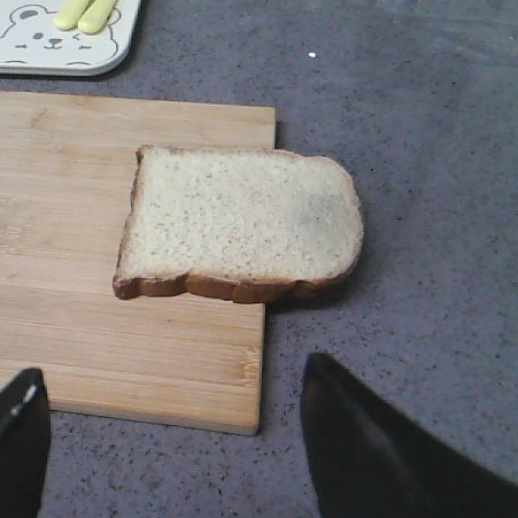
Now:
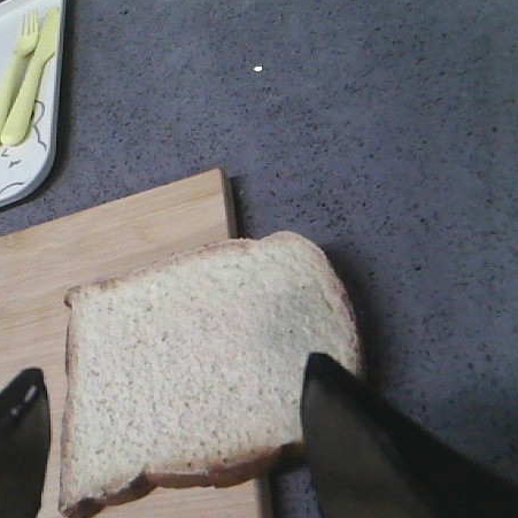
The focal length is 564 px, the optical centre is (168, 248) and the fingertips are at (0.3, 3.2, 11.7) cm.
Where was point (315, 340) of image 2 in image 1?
[334, 228]
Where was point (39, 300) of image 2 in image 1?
[102, 150]
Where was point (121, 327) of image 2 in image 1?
[184, 182]
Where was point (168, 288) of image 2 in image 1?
[227, 167]
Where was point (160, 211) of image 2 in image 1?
[219, 121]
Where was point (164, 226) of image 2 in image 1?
[221, 132]
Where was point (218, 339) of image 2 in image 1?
[262, 209]
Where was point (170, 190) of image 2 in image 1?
[230, 109]
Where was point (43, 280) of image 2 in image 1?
[107, 138]
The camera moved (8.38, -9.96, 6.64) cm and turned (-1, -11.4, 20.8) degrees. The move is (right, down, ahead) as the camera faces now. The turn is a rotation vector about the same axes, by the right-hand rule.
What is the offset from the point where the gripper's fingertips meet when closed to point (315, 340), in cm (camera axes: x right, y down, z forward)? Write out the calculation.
Same point in image 1: (334, 228)
Lens distortion: small
Corrected for the turn = (334, 228) rotated by (1, 11.4, -20.8) degrees = (441, 133)
Disparity in y = 133 - 340 = -207 px
Pixels from centre = 133 - 248 = -115 px
Depth = (focal length * move down - pixels from centre * move ahead) / disparity = (564 * (-9.96) - (-115) * 6.64) / (-207) = (-5617.44 - (-763.6)) / (-207) = -4853.84 / (-207) = 23.4 cm
Right of the camera = (x - centre x) * depth / focal length = (315 - 168) * 23.4 / 564 = 6.1 cm
Down from the camera = (y - centre y) * depth / focal length = (340 - 248) * 23.4 / 564 = 3.8 cm
From the fingertips = (right, down, depth) - fingertips = (6.1, 3.8, 23.4) - (0.3, 3.2, 11.7) = (5.8, 0.6, 11.7) cm
Between the fingers? no
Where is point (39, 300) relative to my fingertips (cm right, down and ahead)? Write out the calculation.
Same point in image 1: (102, 150)
Lens distortion: small
Corrected for the turn = (102, 150) rotated by (1, 11.4, -20.8) degrees = (180, 151)
Disparity in y = 151 - 300 = -149 px
Pixels from centre = 151 - 248 = -97 px
Depth = (focal length * move down - pixels from centre * move ahead) / disparity = (564 * (-9.96) - (-97) * 6.64) / (-149) = (-5617.44 - (-644.08)) / (-149) = -4973.36 / (-149) = 33.4 cm
Right of the camera = (x - centre x) * depth / focal length = (39 - 168) * 33.4 / 564 = -7.6 cm
Down from the camera = (y - centre y) * depth / focal length = (300 - 248) * 33.4 / 564 = 3.1 cm
From the fingertips = (right, down, depth) - fingertips = (-7.6, 3.1, 33.4) - (0.3, 3.2, 11.7) = (-7.9, -0.1, 21.7) cm
Between the fingers? no
